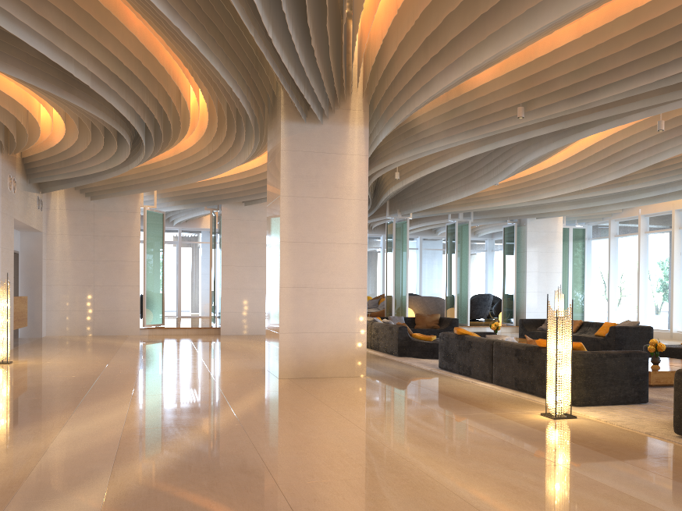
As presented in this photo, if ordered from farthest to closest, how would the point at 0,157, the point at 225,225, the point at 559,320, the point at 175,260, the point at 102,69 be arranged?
the point at 175,260, the point at 225,225, the point at 0,157, the point at 102,69, the point at 559,320

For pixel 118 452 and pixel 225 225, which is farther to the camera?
pixel 225 225

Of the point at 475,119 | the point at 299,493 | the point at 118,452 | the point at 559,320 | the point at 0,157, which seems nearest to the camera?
the point at 299,493

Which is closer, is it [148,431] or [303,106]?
[148,431]

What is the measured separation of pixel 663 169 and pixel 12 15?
1195cm

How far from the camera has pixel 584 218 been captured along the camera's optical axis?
21737 mm

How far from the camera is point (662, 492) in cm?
404

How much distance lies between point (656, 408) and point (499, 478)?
3507mm

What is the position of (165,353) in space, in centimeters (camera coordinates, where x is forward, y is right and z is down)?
(1324, -335, 187)

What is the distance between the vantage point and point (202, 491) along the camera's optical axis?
4.07m

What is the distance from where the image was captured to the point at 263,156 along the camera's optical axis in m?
15.0

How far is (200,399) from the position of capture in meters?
7.60

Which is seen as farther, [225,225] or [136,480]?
[225,225]

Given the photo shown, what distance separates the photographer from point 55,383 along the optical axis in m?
8.82

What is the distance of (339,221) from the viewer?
9731 mm

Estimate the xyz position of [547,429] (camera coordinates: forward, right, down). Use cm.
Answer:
(596, 182, 153)

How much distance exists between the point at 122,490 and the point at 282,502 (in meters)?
1.00

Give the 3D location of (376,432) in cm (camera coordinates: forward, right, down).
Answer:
(580, 30, 151)

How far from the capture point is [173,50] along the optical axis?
8.15 m

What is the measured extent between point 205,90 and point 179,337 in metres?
8.98

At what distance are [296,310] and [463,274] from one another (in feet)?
41.1

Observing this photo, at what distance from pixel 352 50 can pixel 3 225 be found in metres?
7.86

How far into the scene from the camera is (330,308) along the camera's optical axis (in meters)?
9.63
